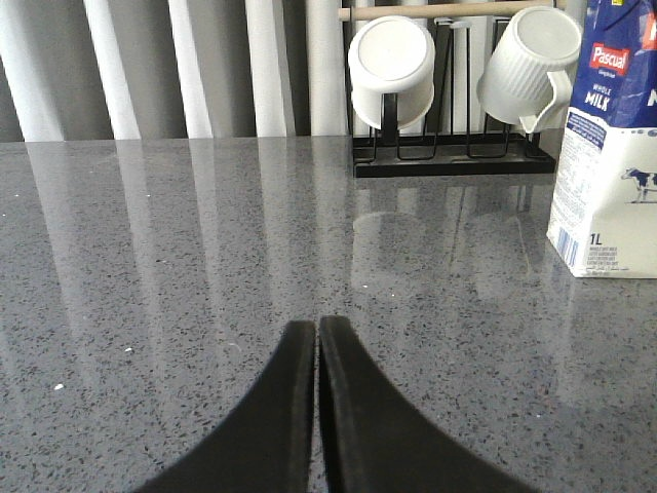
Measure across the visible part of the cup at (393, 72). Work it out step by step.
Real span ≈ 8.1 cm
Edge pixels: (350, 72), (432, 72)
Span in pixels = 432 − 350 = 82 px
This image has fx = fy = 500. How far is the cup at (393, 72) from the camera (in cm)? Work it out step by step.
Distance = focal length × real span ÷ span in pixels = 500 × 8.1 ÷ 82 = 49.4 cm
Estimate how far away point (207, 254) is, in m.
0.413
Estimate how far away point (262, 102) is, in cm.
74.2
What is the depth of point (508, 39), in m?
0.497
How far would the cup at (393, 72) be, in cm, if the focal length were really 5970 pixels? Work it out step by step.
Distance = focal length × real span ÷ span in pixels = 5970 × 8.1 ÷ 82 = 589.7 cm
